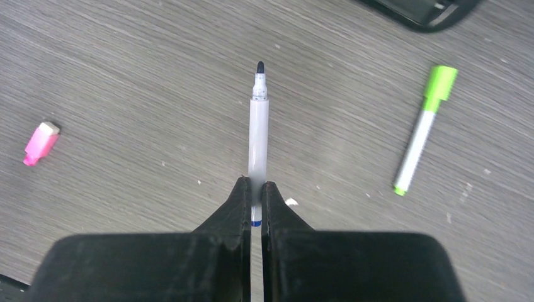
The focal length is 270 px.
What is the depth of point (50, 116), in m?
0.229
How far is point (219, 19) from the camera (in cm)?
21.0
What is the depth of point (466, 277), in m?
0.255
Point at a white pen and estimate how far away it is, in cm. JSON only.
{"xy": [258, 123], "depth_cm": 12.7}
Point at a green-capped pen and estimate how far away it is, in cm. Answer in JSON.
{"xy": [444, 73], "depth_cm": 20.4}
